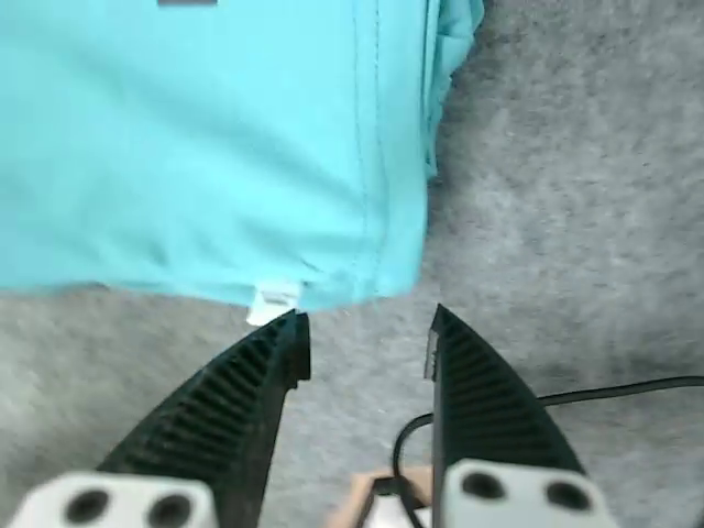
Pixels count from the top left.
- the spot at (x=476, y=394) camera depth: 99 millimeters.
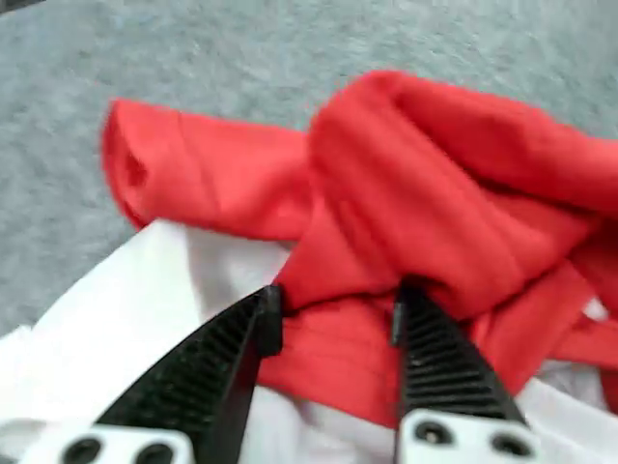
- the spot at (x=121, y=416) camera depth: 82 millimeters.
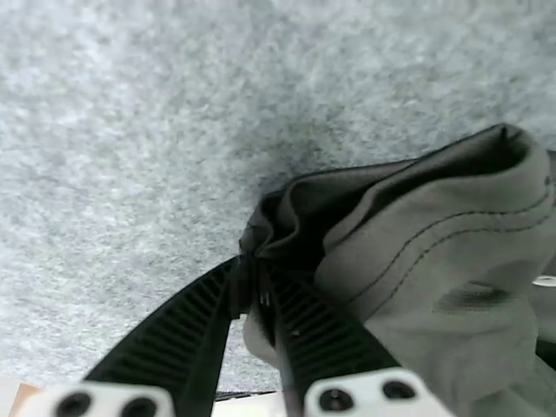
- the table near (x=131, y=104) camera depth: 98 millimeters.
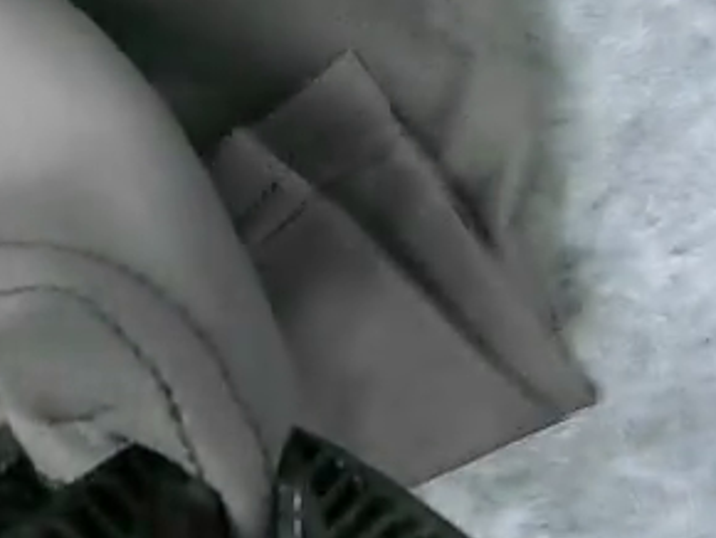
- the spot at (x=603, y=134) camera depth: 231 millimeters.
